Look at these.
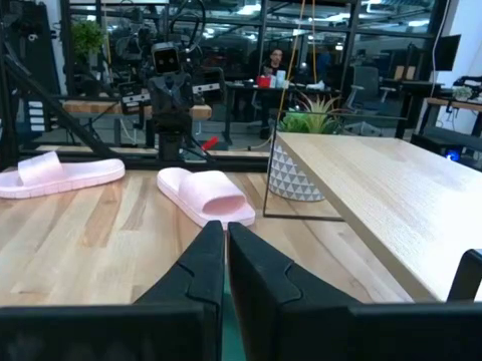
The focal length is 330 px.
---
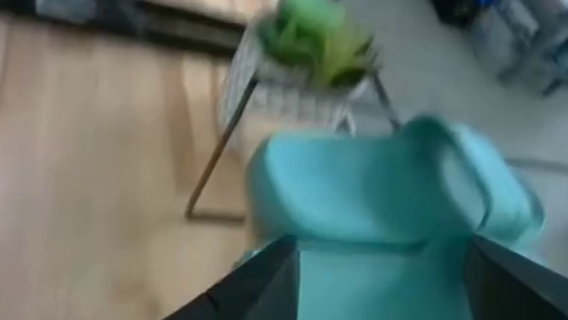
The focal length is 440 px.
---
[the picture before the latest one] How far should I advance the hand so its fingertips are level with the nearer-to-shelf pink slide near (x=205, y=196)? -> 374 millimetres
